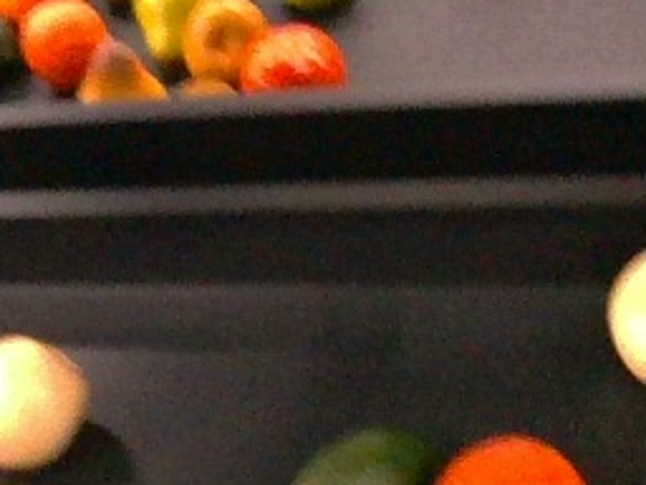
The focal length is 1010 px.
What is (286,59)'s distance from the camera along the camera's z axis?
828 mm

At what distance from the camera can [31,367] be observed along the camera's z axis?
23.48 inches

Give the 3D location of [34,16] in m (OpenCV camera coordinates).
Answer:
(-0.259, -0.201, 0.913)

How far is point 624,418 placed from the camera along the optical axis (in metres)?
0.579

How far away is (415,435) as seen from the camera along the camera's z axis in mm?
595

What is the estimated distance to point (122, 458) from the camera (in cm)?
61.8

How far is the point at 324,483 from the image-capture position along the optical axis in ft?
1.728

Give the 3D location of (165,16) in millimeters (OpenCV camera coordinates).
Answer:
(-142, -199, 921)

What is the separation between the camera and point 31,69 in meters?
0.944

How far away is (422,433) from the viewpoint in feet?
1.955

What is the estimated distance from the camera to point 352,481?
522 mm
